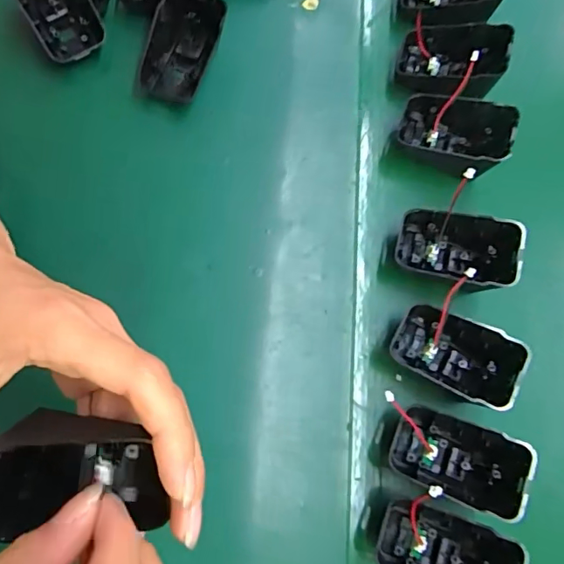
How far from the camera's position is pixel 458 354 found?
324mm

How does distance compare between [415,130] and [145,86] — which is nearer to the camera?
[145,86]

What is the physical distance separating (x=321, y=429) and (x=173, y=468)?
0.152 metres

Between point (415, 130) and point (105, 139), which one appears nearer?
point (105, 139)

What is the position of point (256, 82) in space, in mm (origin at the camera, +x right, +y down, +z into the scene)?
(-21, -144, 365)

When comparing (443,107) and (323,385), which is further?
(443,107)

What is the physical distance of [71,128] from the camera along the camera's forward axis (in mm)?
327

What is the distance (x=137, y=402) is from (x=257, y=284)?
0.161m

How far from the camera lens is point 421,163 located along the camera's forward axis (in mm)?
370

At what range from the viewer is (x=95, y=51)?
1.117ft

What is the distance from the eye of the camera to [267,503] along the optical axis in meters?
0.280

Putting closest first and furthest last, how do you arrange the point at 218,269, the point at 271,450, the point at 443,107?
the point at 271,450 < the point at 218,269 < the point at 443,107

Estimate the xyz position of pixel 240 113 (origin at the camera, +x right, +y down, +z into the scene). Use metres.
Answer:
(-0.031, -0.118, 0.354)

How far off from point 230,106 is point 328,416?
222 millimetres

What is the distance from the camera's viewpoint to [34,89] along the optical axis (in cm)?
33.0

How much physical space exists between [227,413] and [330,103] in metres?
0.224

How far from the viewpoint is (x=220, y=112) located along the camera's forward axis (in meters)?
0.353

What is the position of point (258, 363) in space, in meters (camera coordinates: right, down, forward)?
(-0.015, 0.050, 0.303)

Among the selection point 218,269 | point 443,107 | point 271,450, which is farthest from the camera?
point 443,107

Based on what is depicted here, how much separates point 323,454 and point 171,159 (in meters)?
0.213

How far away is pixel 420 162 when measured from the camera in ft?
1.215

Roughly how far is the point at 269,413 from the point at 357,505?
76 millimetres

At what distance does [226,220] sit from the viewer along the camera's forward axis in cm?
32.6
